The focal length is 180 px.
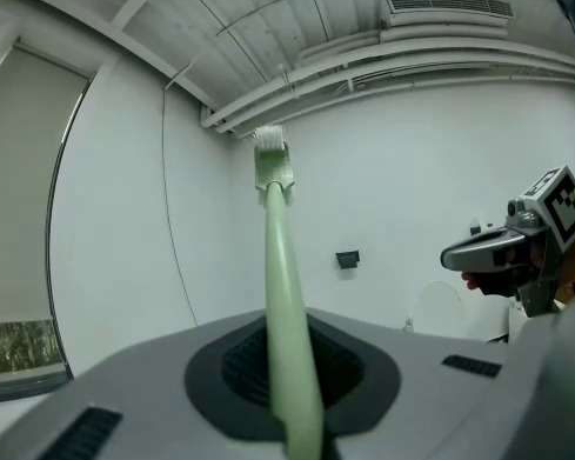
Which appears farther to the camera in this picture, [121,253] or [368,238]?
[368,238]

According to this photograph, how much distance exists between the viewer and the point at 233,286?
1.608 m

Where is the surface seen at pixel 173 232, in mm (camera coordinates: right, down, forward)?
(-808, 21, 1128)

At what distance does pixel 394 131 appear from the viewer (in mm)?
1283

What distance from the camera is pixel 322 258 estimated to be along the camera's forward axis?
1.475m

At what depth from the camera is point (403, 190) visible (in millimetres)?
1256

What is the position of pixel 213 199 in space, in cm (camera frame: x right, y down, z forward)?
(-69.3, -28.5, 156.7)

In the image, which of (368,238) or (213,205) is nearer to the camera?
(368,238)

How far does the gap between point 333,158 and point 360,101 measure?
0.655 m

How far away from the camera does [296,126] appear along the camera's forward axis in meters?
1.619

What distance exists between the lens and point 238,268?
1721 millimetres

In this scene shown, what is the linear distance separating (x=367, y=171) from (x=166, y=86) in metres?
1.865

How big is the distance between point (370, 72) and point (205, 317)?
2.374 metres

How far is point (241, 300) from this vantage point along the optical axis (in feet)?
5.479

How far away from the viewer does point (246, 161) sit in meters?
1.823

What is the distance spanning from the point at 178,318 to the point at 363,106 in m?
2.307
